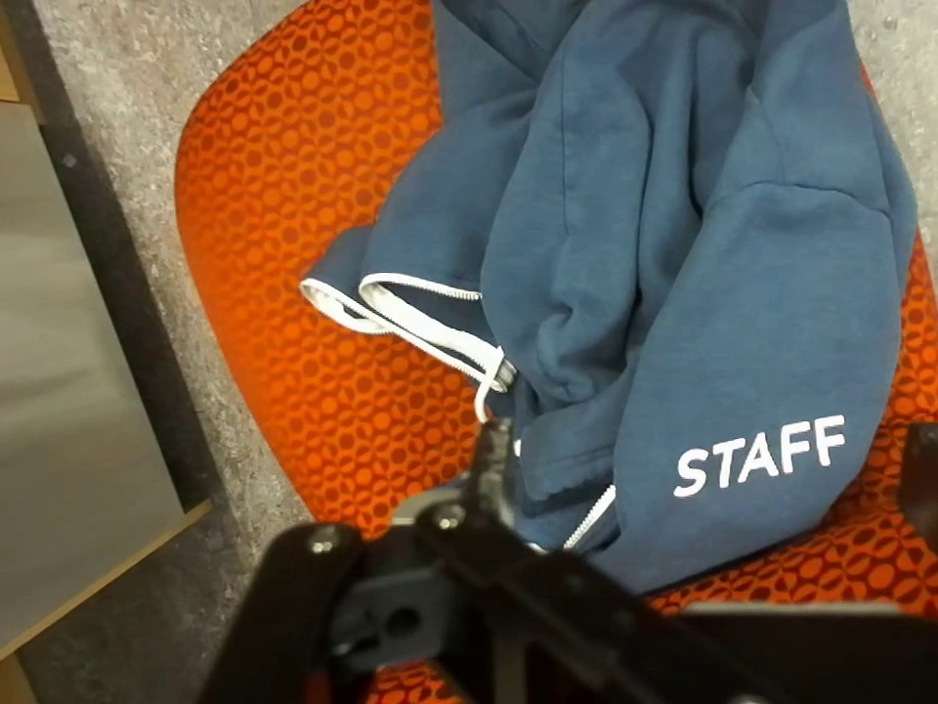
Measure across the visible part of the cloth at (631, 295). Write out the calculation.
Actual size ~ 39.1 cm
Edges: (309, 295), (901, 295)
Size in pixels = 901 - 309 = 592 px
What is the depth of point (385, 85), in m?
0.51
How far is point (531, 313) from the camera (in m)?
0.40
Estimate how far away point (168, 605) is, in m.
1.25
